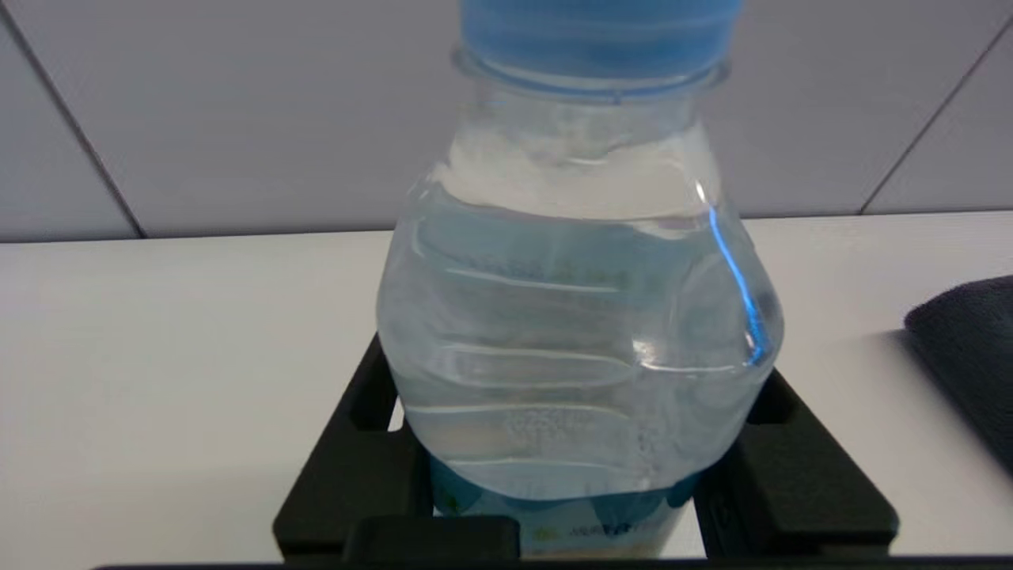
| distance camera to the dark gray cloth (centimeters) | 22.0 |
